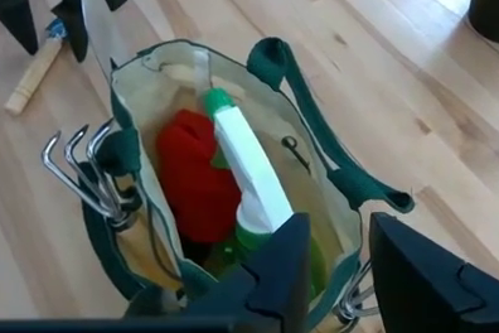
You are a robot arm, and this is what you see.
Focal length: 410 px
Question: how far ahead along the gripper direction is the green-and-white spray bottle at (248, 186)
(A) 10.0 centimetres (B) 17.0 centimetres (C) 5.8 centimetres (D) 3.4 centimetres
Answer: (A)

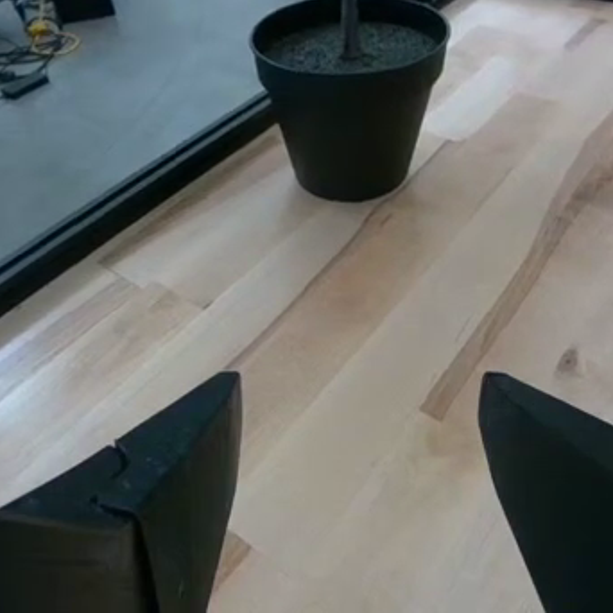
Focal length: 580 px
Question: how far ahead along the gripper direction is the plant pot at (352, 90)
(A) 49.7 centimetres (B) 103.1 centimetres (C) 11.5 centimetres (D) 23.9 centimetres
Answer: (D)

